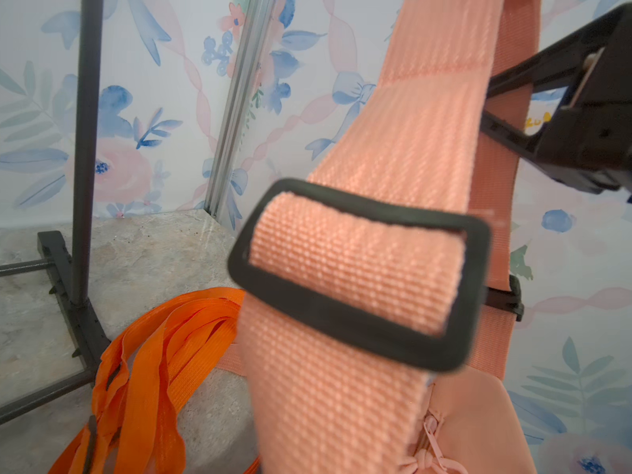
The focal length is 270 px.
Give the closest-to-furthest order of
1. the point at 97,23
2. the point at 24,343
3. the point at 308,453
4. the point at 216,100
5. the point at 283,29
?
1. the point at 308,453
2. the point at 97,23
3. the point at 24,343
4. the point at 283,29
5. the point at 216,100

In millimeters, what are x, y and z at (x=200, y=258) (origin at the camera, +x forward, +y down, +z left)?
(514, 40, 231)

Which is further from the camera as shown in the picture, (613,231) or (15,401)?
(613,231)

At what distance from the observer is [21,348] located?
26.9 centimetres

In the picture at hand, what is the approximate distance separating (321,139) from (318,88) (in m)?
0.088

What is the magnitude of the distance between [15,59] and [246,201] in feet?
1.400

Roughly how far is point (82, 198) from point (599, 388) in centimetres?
66.8

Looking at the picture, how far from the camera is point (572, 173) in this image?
124 millimetres

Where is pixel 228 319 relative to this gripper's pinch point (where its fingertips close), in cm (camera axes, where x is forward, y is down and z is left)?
(27.7, 6.0, 12.1)

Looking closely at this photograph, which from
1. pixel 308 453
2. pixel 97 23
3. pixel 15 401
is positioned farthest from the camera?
pixel 15 401

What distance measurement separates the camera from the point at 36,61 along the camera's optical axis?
1.112 feet

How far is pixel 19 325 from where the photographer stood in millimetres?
285

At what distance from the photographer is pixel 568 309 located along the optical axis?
0.381 metres

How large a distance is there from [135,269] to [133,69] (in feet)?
1.040

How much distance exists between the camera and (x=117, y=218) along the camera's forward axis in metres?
0.518

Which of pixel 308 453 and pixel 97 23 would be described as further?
pixel 97 23

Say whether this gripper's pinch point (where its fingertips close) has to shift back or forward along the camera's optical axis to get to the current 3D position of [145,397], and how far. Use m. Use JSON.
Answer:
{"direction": "forward", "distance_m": 0.131}

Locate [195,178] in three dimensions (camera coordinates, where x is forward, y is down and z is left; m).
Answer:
(0.636, -0.135, 0.299)

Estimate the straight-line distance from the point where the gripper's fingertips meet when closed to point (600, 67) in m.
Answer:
0.168

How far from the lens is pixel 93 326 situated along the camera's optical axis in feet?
0.980

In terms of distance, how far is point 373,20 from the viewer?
0.446 meters

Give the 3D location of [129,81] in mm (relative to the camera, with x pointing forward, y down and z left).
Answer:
(434, -248, 319)

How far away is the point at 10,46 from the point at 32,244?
0.248 metres

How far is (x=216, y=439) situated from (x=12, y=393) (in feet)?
0.676

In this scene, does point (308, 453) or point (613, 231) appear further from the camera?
point (613, 231)

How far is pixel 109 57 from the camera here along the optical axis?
15.74 inches

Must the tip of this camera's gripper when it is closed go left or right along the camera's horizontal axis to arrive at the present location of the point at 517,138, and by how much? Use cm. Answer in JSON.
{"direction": "right", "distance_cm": 11.1}
